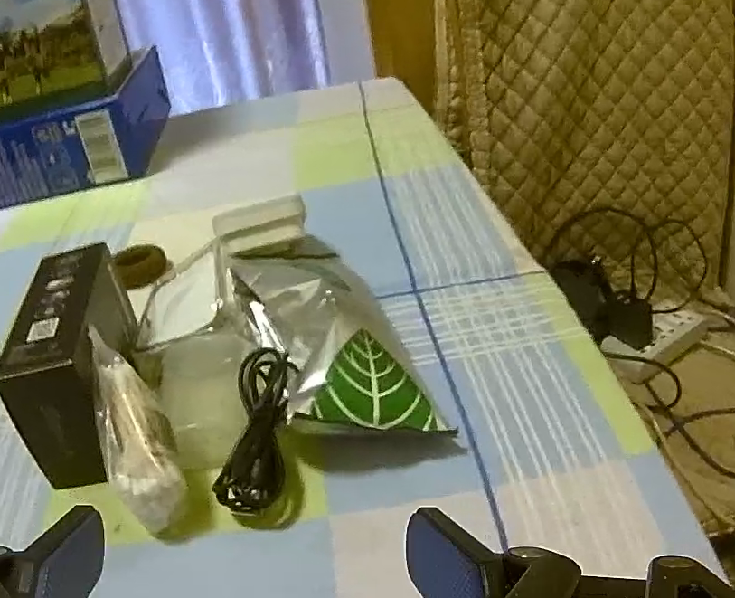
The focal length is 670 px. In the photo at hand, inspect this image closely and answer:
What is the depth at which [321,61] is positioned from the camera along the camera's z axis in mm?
1596

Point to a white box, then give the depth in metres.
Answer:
(260,221), 0.446 metres

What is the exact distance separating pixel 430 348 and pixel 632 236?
0.609m

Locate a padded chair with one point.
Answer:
(590,67)

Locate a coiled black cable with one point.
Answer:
(260, 442)

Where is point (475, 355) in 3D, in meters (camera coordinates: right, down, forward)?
(0.064, 0.032, 0.391)

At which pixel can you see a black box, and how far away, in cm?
(66,361), 29.2 cm

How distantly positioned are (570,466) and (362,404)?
0.108 meters

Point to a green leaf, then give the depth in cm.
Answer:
(346, 356), 33.6 cm

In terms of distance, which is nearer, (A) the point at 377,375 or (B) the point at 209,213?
(A) the point at 377,375

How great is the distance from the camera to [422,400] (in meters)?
0.339

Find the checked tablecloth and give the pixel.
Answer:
(391, 510)

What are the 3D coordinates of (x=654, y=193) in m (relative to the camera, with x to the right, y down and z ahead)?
(0.398, -0.149, 0.870)

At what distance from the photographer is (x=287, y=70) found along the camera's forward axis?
1.589 metres

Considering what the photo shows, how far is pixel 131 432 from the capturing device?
0.972ft

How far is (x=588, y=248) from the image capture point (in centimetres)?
90.5

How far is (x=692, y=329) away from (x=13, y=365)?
0.826 m

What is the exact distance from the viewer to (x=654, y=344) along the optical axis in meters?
0.824

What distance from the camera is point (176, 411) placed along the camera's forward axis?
35.4 cm

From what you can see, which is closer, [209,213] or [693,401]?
[209,213]

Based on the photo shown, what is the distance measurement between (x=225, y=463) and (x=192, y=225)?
296 mm

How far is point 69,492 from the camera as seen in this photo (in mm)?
326

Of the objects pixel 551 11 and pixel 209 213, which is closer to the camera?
pixel 209 213
